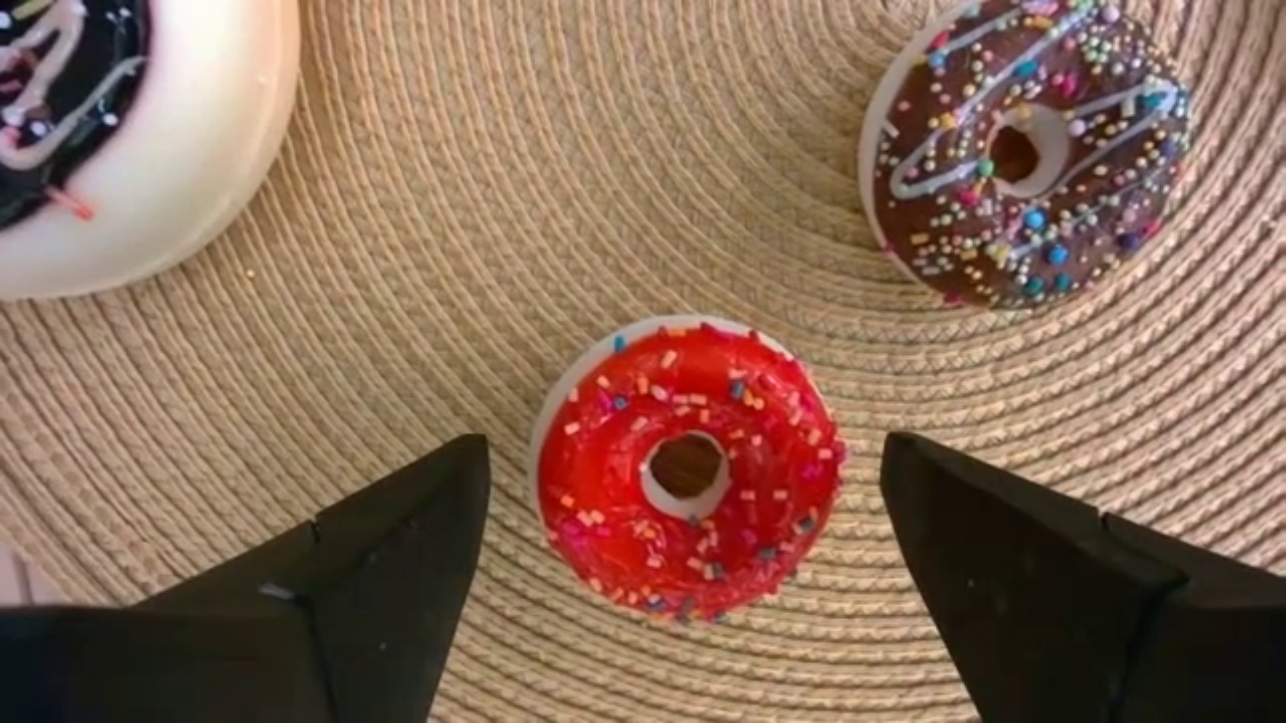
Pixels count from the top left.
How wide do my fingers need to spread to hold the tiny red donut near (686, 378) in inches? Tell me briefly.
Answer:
1.9in, roughly.
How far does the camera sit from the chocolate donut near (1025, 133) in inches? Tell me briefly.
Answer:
The chocolate donut near (1025, 133) sits about 4.2in away.
